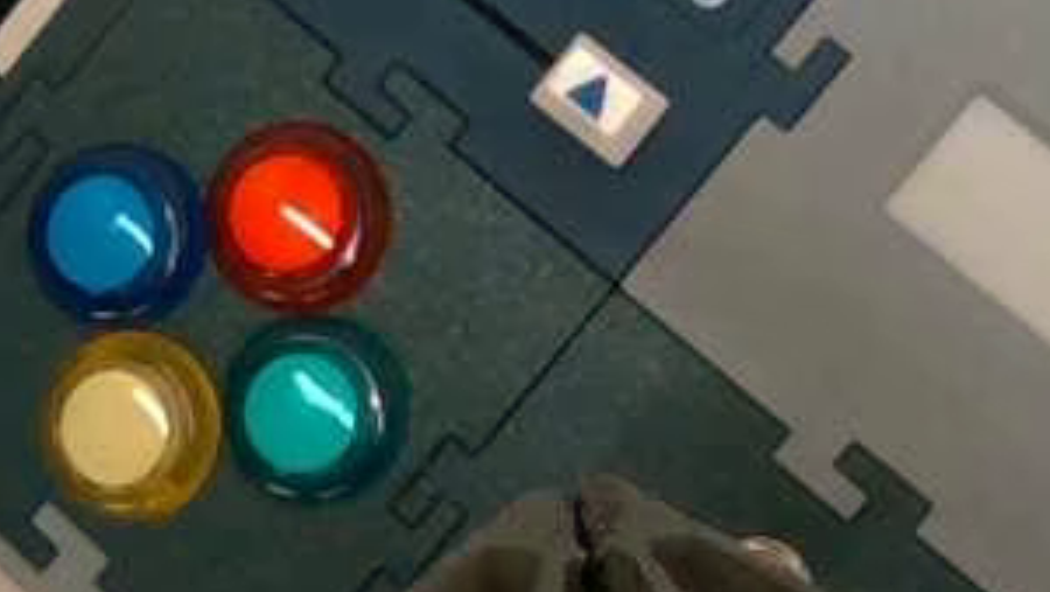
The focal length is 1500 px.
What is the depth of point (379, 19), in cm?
26.1
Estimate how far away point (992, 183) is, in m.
0.244
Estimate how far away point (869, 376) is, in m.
0.245
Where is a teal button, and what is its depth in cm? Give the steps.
Pixel: (309, 411)
Edge pixels: (230, 420), (408, 400)
Span in pixels = √((408 - 230)² + (420 - 400)²) = 179 px
True span ≈ 3.0 cm
Distance = focal length × true span / span in pixels = 1500 × 3.0 / 179 = 25.1 cm
